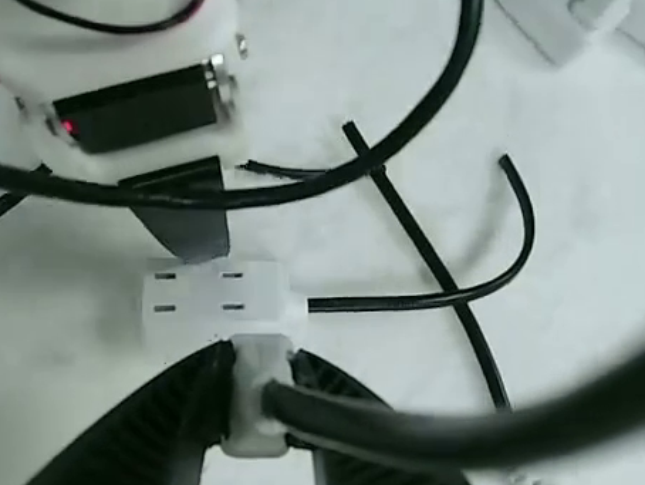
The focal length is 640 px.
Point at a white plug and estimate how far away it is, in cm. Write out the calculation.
Position in the image: (209, 302)
Endpoints: (143, 312), (298, 295)
Apparent span = √((298 − 143)² + (312 − 295)²) = 156 px
Actual span ≈ 5.3 cm
Depth = focal length × actual span / apparent span = 640 × 5.3 / 156 = 21.7 cm
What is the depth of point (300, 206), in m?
0.238
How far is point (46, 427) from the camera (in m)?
0.208
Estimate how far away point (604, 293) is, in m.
0.242
